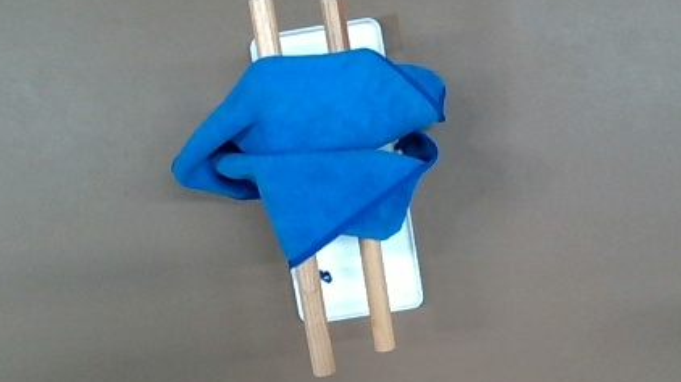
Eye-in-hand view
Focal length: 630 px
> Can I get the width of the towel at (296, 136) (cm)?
13.2
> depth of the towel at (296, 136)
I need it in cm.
37.2
